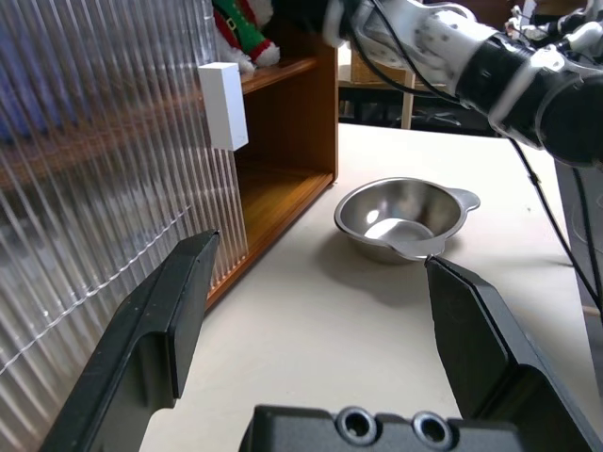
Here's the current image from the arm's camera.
**Question:** Can you tell how far the spot at (558, 384) is from the camera? Report lengths in millimetres. Number only.
**Answer:** 64

**Question:** What's the range from the camera to the spot at (234, 340)? Report lengths in millimetres. Number only.
**Answer:** 283

**Question:** Checking: how far is the spot at (72, 265) from my camera right now? Report lengths in millimetres. Number only.
**Answer:** 194

**Question:** Tell me the distance between the camera and the spot at (595, 109). Report lengths in millimetres. Number only.
**Answer:** 238

**Question:** Tell me how far into the scene the spot at (499, 85) sits, measured from the camera. Report lengths in millimetres. Number only.
**Answer:** 281

